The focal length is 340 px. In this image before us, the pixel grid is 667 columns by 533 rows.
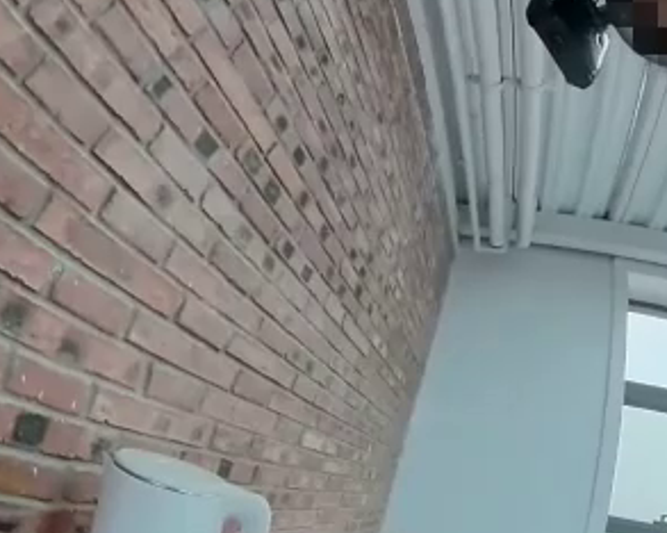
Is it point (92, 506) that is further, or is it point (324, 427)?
point (324, 427)

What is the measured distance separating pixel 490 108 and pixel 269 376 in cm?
136.6

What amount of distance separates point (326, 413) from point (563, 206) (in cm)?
206.5

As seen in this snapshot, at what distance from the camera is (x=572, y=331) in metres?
1.676

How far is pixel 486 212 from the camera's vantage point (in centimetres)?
195.2

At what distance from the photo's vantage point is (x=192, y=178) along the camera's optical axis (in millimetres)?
556

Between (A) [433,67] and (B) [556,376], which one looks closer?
(A) [433,67]

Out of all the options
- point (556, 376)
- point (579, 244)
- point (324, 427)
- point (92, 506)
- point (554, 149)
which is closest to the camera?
point (92, 506)

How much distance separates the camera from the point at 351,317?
104.8 centimetres

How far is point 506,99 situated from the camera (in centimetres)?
146.8

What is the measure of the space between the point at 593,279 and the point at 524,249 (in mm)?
488

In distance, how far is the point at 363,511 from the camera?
120.4 cm

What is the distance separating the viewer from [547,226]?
6.712ft

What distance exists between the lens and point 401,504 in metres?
1.440

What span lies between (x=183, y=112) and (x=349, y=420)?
3.133 ft

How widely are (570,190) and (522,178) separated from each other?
648mm

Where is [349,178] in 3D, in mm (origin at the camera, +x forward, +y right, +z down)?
(979, 40, -241)

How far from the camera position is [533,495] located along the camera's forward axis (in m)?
1.229

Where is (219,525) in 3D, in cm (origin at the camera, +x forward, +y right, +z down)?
(29.9, -13.7, 26.7)

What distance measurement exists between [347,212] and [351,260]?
0.450 feet

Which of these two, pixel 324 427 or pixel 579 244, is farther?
pixel 579 244

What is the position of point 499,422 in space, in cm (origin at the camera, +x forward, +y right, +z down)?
(152.1, 86.9, 78.3)

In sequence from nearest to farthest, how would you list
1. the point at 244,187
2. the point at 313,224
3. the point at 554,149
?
the point at 244,187 → the point at 313,224 → the point at 554,149
